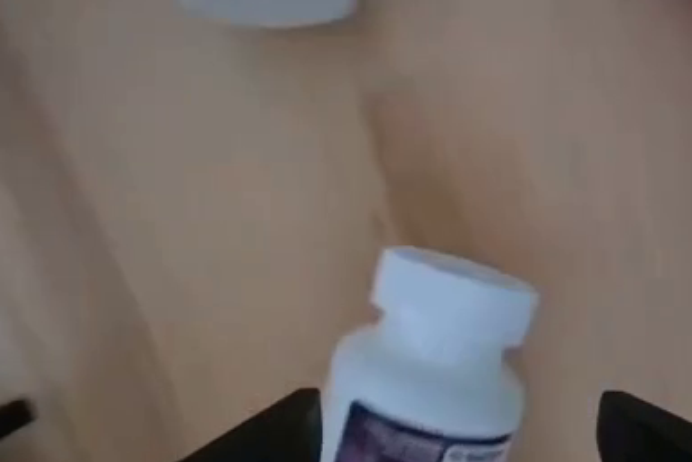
(1) pointing at the purple-labelled bottle located at (418, 461): required horizontal and vertical move
Give it in metres.
Solution: left 0.010 metres / down 0.038 metres
(2) What's the forward offset of the purple-labelled bottle located at (418, 461) from the fingertips along the tool axis? Give it in metres.
Solution: 0.045 metres
